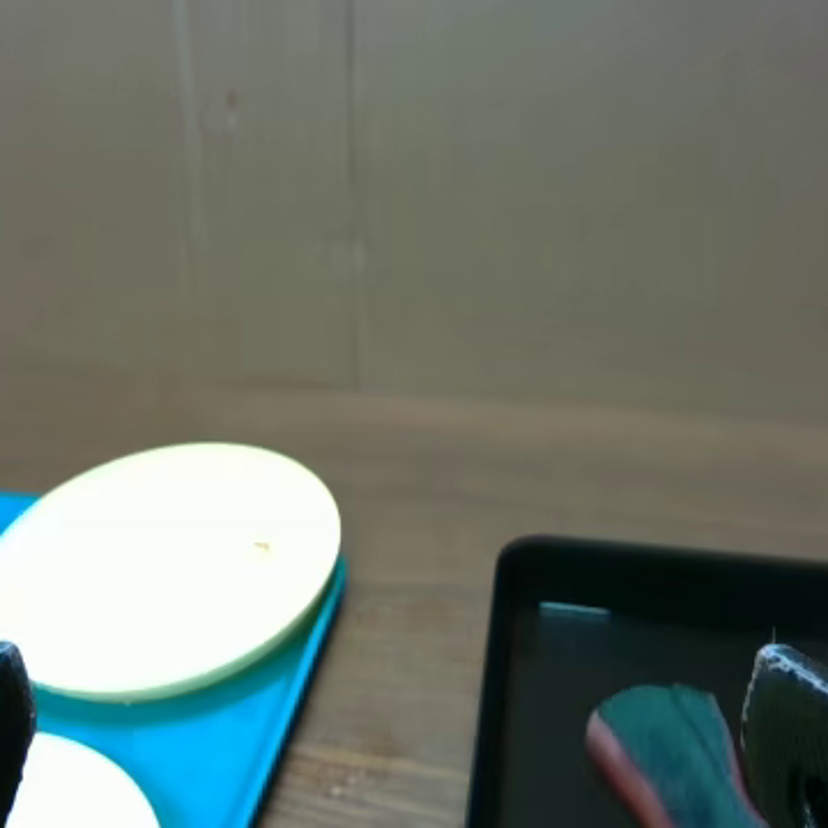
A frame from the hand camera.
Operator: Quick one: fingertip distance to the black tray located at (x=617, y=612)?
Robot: 307 millimetres
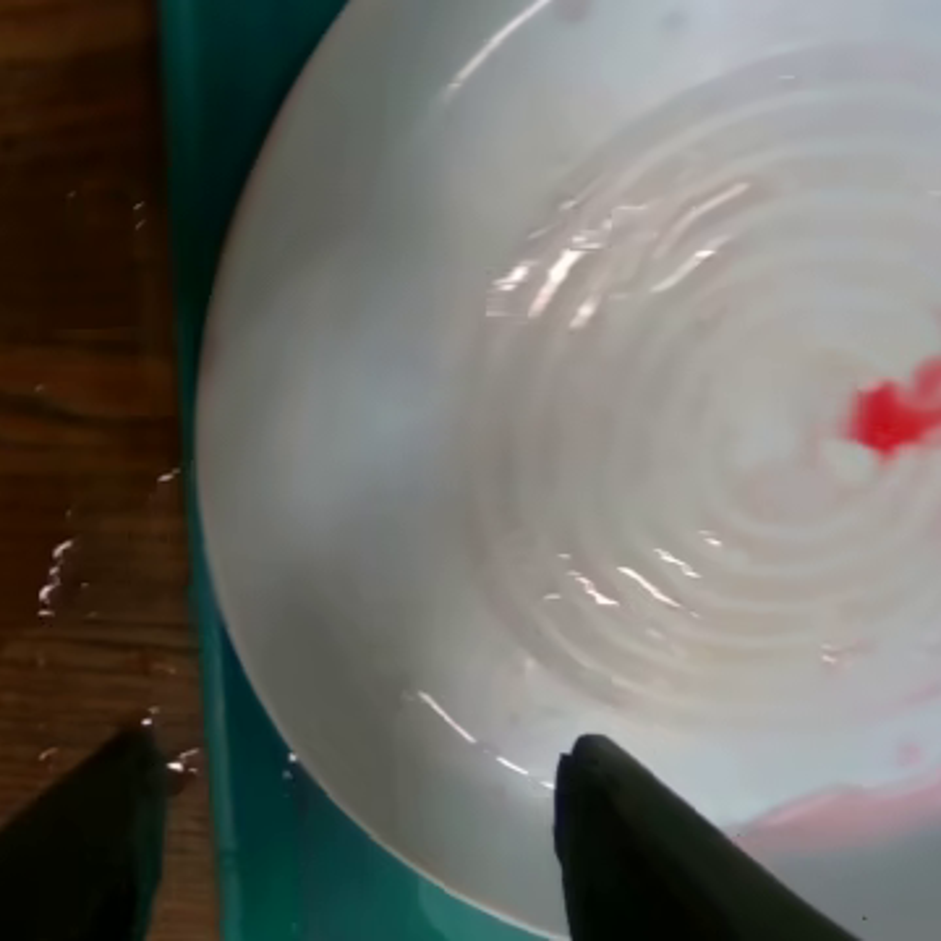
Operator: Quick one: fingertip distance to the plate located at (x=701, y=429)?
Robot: 77 millimetres
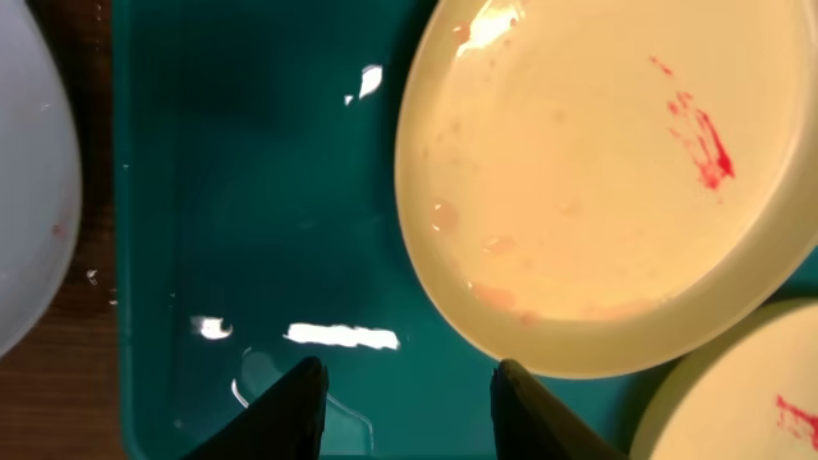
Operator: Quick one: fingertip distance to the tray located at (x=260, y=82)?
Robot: 102 millimetres
